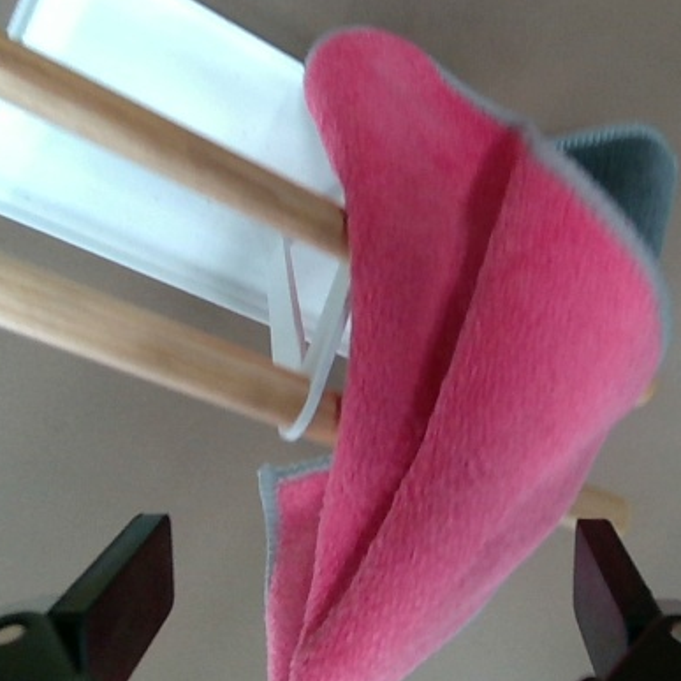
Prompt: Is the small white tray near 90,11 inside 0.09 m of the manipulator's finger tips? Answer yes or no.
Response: no

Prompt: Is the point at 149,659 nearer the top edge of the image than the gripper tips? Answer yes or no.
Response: no

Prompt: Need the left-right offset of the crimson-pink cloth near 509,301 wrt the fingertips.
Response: 33 mm to the right

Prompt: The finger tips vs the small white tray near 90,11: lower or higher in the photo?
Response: lower

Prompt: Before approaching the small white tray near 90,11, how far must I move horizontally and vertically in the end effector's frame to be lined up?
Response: 106 mm to the left / 148 mm up

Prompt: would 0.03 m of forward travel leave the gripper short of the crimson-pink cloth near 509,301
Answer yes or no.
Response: no

